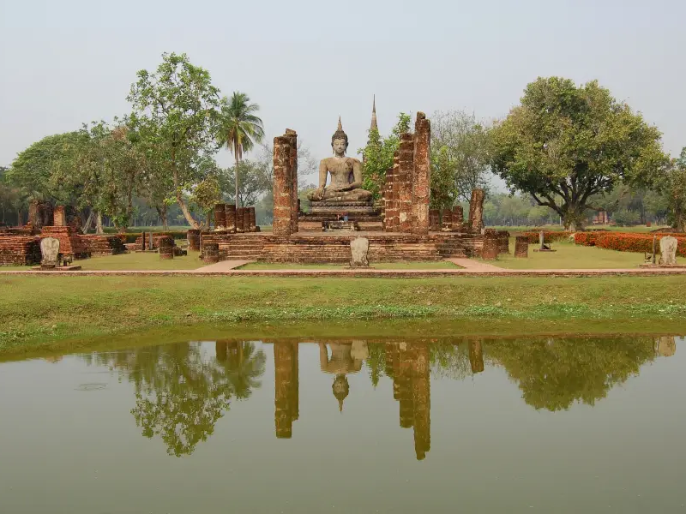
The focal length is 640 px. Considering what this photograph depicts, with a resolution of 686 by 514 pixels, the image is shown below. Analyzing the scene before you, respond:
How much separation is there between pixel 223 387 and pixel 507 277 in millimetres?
9293

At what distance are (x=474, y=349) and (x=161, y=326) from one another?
5751mm

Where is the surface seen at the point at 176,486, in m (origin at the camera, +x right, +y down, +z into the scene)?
(-1.40, 1.92, 5.35)

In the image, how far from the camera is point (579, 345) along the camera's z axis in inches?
401

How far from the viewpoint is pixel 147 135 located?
37.9 meters

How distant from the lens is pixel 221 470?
563 cm

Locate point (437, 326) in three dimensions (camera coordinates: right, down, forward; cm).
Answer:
(173, 128, 1161)

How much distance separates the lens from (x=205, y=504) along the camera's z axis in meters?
5.01

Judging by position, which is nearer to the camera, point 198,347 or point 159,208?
point 198,347

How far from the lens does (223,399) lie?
768cm

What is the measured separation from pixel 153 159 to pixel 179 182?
231 cm

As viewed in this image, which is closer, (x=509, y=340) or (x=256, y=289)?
(x=509, y=340)

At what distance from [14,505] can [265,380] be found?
3.82 m

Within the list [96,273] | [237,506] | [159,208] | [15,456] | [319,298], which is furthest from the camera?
[159,208]

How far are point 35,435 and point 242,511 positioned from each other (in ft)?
9.24

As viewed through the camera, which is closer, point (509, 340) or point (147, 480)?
point (147, 480)

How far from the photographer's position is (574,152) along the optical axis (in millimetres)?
41432

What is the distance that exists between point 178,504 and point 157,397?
288 cm

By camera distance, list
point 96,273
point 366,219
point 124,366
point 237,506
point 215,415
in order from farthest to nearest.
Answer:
point 366,219, point 96,273, point 124,366, point 215,415, point 237,506

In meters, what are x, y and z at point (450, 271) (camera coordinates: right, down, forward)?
(2.75, 0.36, 16.19)

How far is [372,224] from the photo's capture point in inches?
1077

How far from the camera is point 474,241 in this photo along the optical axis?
2201cm

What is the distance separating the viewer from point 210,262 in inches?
800
